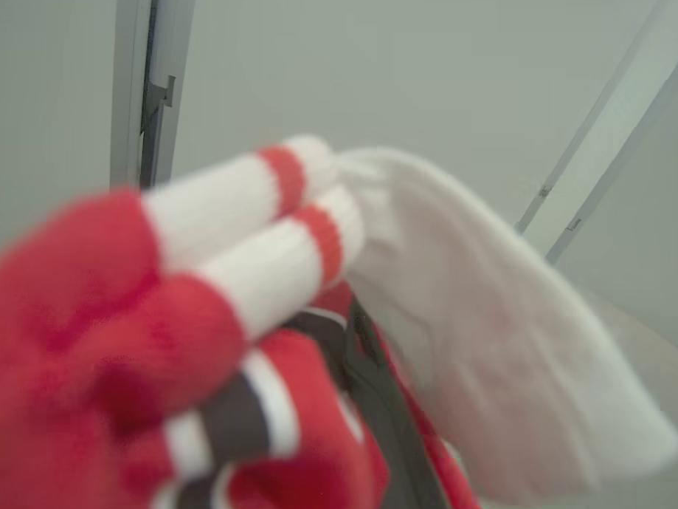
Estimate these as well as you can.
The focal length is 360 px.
farther object (the spot at x=37, y=164 | the spot at x=386, y=52) - the spot at x=386, y=52
d(the spot at x=37, y=164, the spot at x=386, y=52) - 0.45 metres
depth order the spot at x=94, y=144 vs the spot at x=395, y=72 - farther - the spot at x=395, y=72
the spot at x=16, y=60 observed depth - 0.31 metres
